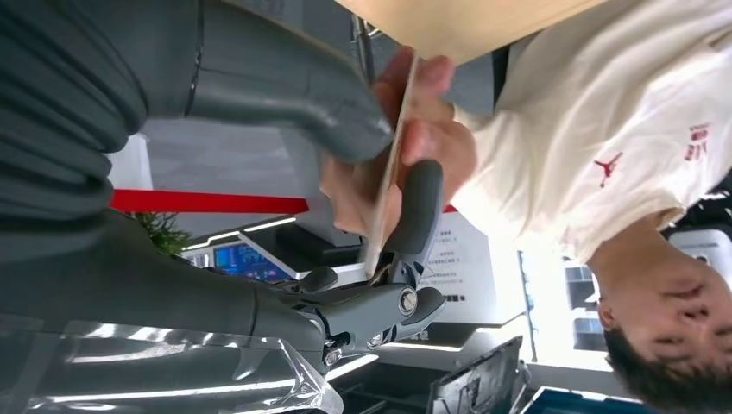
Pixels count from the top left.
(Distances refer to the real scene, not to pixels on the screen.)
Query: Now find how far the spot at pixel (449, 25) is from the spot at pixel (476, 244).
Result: 5.12 metres.
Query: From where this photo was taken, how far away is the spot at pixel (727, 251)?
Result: 1.28 metres.
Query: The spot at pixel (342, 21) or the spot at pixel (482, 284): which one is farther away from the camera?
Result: The spot at pixel (482, 284).
